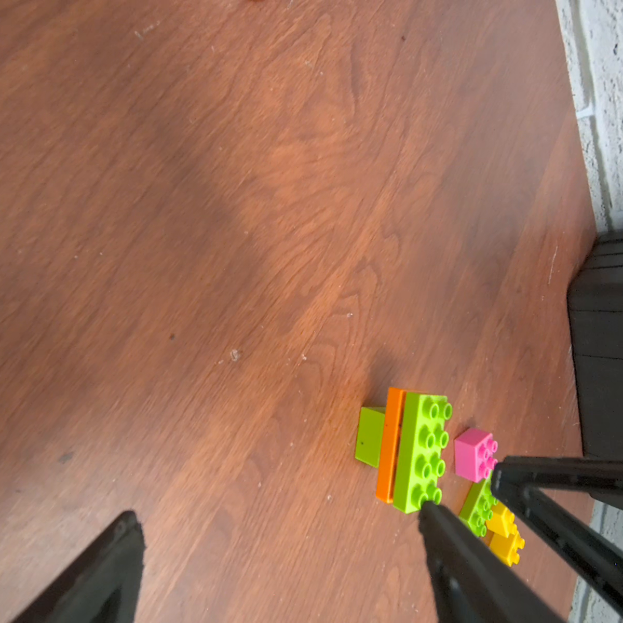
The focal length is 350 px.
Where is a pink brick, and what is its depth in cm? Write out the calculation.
Pixel: (475, 446)
Edges: (455, 455), (492, 455)
Apparent span = 492 − 455 = 37 px
Physical span ≈ 3.3 cm
Distance from the camera = focal length × physical span ÷ apparent span = 350 × 3.3 ÷ 37 = 31.2 cm
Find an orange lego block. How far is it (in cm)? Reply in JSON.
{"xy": [395, 394], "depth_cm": 21.3}
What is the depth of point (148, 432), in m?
0.149
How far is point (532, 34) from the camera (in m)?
0.358
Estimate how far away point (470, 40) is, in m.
0.287
